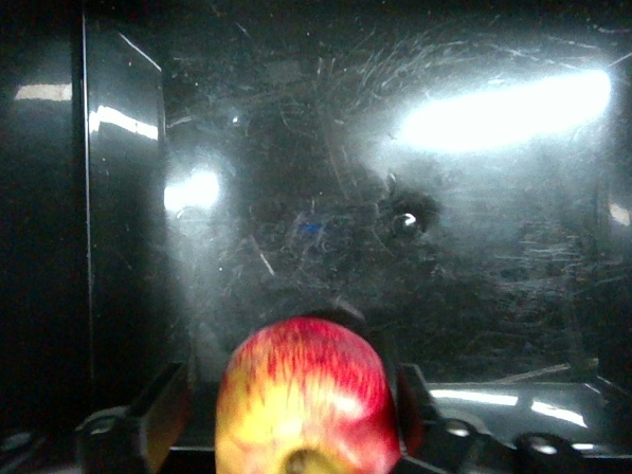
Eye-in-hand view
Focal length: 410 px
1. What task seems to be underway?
Gripping an apple
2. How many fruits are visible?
Just one
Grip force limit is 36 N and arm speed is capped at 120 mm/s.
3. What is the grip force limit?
The grip force limit is 36 N.
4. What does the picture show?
A red and yellow apple sits between dark gripper fingers above a scratched, shiny black surface with bright light reflections.
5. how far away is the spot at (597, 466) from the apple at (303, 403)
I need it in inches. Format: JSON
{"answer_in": 6.3}
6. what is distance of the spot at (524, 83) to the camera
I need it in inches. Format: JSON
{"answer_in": 7.2}
